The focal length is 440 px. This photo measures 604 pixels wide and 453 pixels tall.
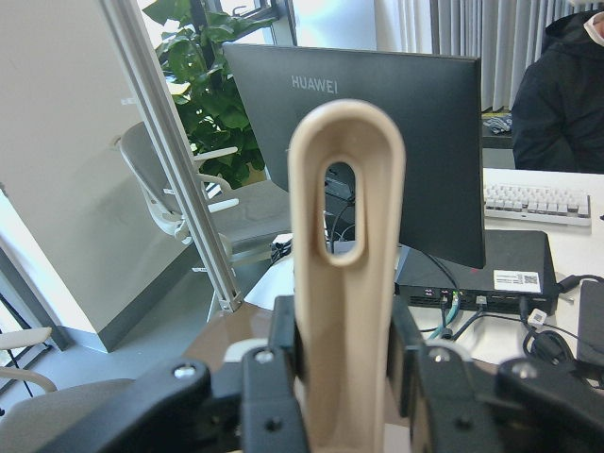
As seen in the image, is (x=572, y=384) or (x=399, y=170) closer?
(x=572, y=384)

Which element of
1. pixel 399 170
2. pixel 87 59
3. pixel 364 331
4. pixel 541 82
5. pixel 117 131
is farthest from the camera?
pixel 117 131

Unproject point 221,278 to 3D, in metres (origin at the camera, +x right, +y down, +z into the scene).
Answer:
(-0.159, 0.101, 0.819)

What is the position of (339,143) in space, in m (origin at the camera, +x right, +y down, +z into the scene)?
(0.010, -0.025, 0.133)

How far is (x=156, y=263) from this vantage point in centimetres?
269.9

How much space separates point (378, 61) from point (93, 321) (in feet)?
7.387

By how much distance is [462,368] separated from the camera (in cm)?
10.3

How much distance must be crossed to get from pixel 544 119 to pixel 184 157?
4.009 feet

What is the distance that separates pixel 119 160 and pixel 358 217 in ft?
8.197

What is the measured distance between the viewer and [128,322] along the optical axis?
2.545 meters

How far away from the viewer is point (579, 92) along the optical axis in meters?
1.350

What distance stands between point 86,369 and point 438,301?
217.9cm

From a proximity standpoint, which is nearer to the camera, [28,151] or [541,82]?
[541,82]

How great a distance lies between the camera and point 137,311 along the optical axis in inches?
102.13

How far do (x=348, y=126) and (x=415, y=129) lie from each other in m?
0.513

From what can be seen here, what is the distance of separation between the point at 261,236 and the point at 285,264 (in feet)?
3.273

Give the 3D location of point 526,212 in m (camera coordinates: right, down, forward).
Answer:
(0.520, -0.029, 1.031)

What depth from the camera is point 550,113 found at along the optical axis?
1.404 metres

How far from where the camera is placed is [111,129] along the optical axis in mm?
2326

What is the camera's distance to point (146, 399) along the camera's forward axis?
0.093 m

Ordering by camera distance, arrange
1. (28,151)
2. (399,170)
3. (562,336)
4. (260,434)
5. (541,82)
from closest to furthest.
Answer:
(260,434), (399,170), (562,336), (541,82), (28,151)

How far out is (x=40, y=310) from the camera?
7.696 feet

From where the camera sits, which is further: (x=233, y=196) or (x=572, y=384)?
(x=233, y=196)
